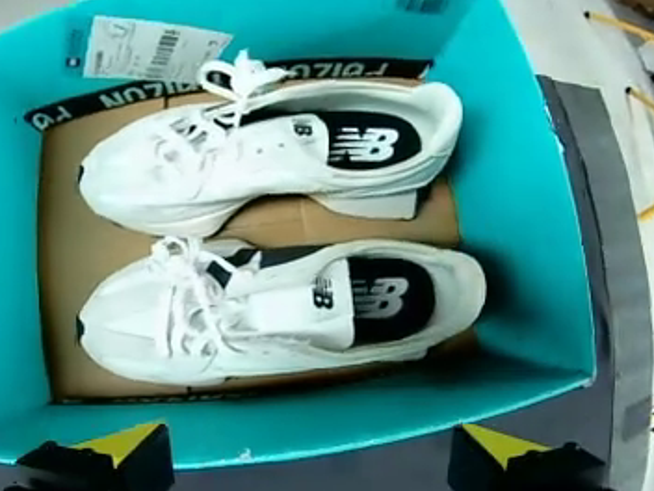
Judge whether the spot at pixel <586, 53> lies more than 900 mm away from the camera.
Yes
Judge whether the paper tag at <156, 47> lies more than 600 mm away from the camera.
No
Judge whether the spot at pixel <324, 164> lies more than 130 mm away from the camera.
Yes
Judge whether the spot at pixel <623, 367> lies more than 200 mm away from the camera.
Yes
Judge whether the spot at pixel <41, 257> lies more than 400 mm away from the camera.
No
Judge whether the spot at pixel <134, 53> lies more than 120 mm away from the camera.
Yes
